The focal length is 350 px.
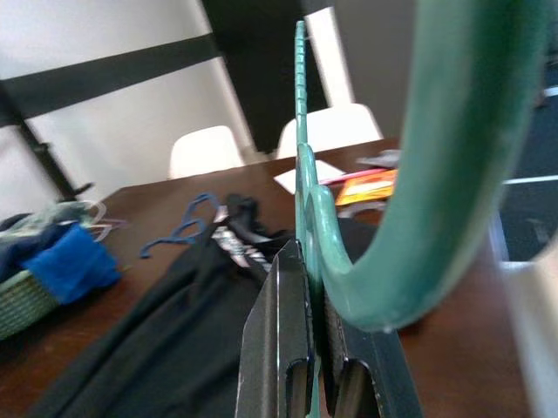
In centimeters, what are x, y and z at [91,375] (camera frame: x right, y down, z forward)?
(-19.4, 18.4, 36.6)

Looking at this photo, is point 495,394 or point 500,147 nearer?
point 500,147

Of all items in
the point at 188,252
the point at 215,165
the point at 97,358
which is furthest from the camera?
the point at 215,165

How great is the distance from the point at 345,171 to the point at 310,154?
548 millimetres

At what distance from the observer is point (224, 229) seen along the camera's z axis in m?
0.497

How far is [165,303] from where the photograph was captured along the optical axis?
414 mm

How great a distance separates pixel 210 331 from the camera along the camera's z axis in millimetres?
363

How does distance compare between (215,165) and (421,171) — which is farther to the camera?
(215,165)

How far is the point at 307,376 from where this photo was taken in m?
0.063

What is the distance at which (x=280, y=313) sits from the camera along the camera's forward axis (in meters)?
0.071

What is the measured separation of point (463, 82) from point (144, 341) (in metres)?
0.410

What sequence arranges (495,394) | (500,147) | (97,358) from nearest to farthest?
(500,147)
(495,394)
(97,358)

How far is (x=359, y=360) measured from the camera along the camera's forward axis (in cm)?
6.3

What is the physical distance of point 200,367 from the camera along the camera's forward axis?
32.6cm

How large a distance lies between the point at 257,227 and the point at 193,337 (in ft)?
0.565

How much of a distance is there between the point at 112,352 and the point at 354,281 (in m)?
0.414

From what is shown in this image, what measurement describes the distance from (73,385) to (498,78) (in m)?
0.446

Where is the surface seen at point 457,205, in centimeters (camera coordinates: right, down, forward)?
(2.3, 0.1, 4.6)

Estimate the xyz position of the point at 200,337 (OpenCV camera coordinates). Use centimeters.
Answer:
(-7.9, 14.1, 36.1)

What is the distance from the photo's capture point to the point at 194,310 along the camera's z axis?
39.4 cm

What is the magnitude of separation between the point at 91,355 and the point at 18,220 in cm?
34.9

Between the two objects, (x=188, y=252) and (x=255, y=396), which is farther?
(x=188, y=252)

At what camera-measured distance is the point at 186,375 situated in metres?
0.324
